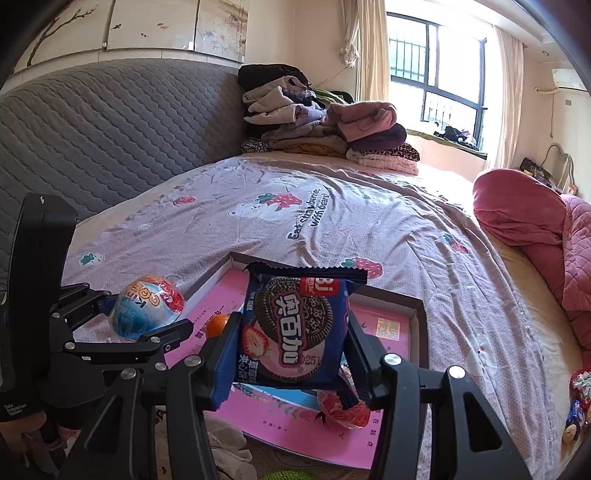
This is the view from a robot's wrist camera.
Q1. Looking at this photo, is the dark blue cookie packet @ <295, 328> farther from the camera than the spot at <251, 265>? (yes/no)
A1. No.

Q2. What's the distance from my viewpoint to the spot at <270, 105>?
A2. 1.028 m.

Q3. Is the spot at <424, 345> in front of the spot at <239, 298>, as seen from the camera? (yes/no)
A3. Yes.

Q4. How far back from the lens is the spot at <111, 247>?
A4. 0.376 m.

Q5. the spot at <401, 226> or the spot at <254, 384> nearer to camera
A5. The spot at <254, 384>.

